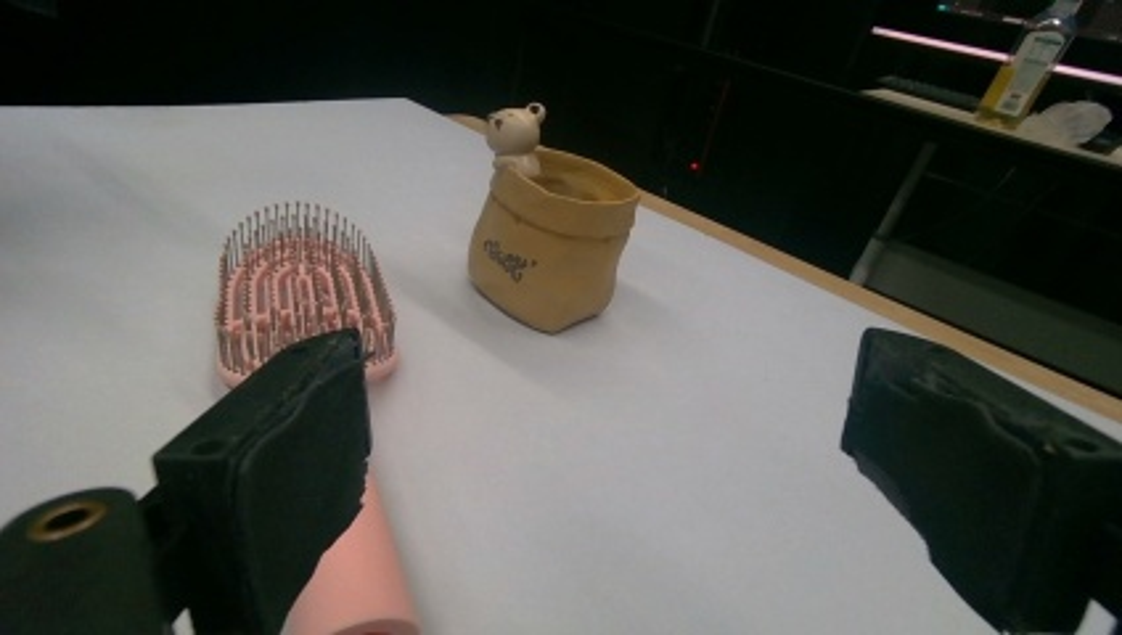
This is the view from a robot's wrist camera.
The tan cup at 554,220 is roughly 7.7cm across.
